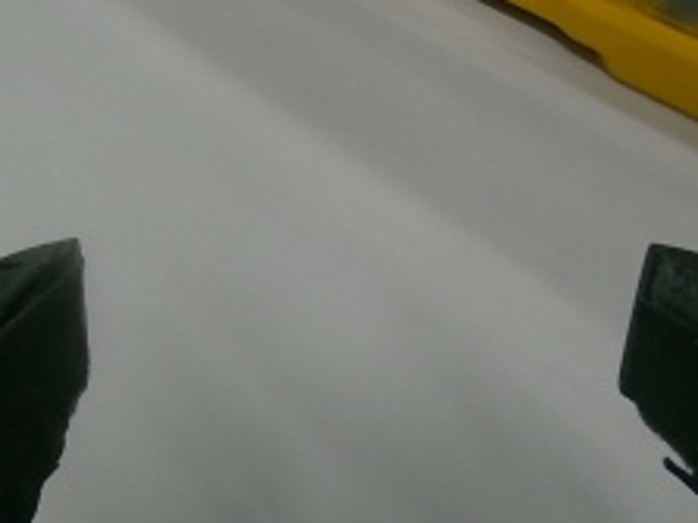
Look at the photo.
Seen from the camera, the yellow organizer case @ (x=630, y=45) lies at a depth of 29.7 cm.
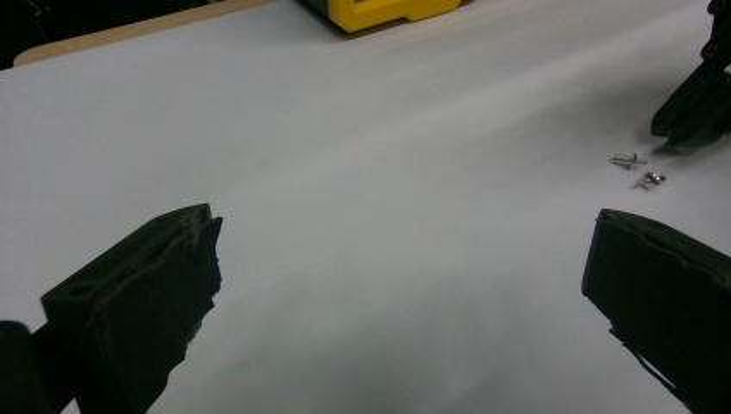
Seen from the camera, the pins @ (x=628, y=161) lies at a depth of 22.1 cm.
